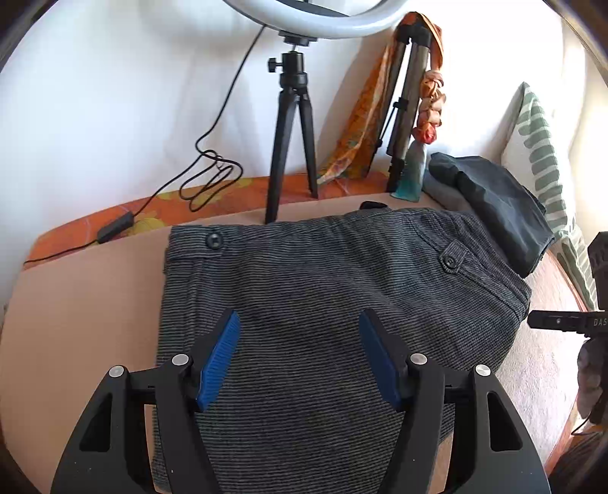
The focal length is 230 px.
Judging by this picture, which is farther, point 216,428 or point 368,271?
point 368,271

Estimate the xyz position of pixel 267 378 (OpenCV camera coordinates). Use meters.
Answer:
(-0.024, 0.093, 0.152)

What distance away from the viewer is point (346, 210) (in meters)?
0.323

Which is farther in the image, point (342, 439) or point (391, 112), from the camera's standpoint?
point (391, 112)

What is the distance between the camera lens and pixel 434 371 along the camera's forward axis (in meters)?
0.063

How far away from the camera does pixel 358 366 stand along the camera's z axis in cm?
15.3

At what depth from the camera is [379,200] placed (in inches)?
13.90

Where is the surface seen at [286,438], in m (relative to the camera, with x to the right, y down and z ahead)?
(-0.009, 0.128, 0.121)

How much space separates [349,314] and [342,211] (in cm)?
18.1

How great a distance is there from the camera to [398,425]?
12.0 cm

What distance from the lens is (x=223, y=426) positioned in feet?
0.413

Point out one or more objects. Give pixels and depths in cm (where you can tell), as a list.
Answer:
- peach blanket (76,304)
- striped pillow (543,160)
- black tripod (283,136): 23.5 cm

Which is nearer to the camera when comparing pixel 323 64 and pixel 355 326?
pixel 355 326

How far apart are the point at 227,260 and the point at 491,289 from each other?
0.307 metres

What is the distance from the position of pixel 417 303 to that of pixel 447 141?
0.456 m

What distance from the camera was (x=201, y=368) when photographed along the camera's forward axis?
0.067 meters

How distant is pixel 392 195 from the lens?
1.196ft
